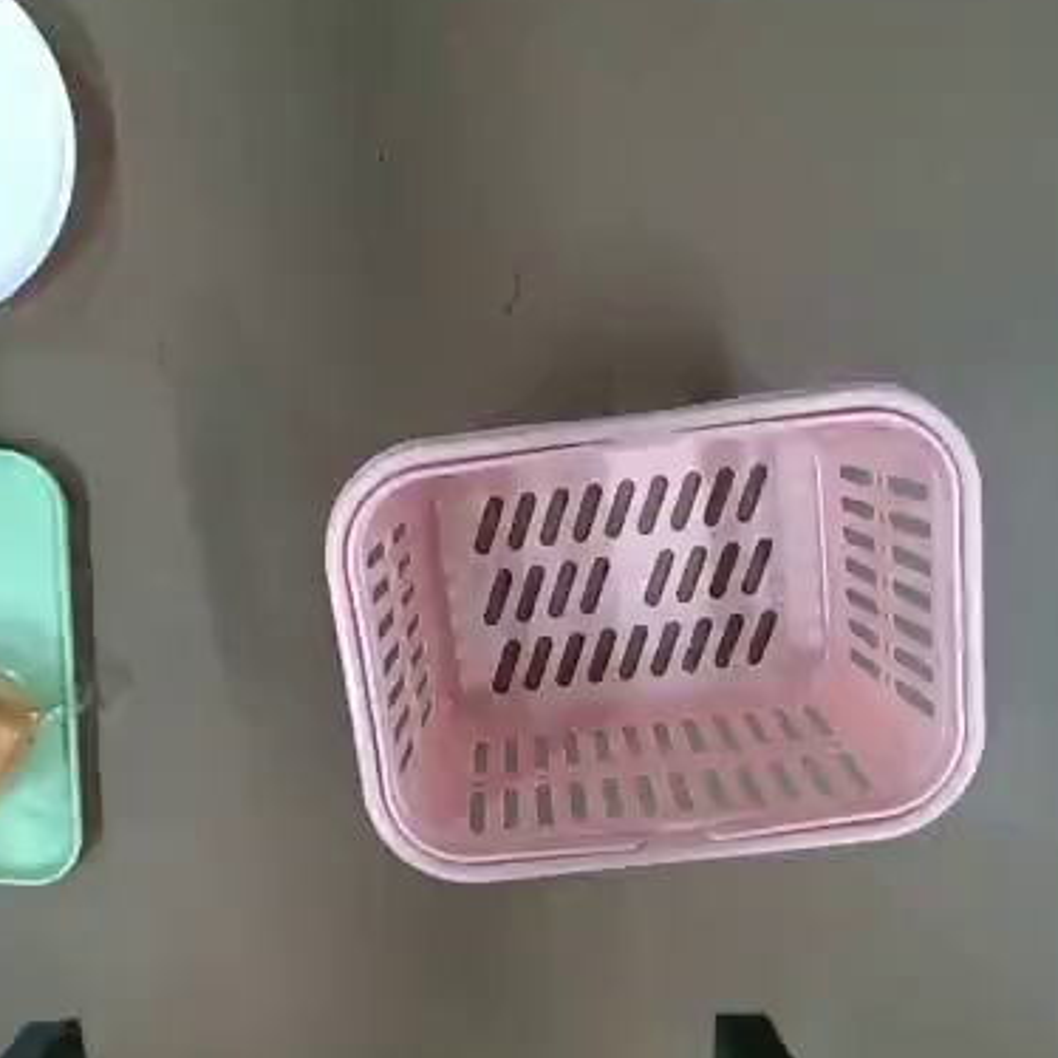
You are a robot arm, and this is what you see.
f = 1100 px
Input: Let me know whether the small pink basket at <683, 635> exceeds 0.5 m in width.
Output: Nope
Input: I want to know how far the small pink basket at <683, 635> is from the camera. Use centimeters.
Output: In camera coordinates, the small pink basket at <683, 635> has a depth of 62.5 cm.
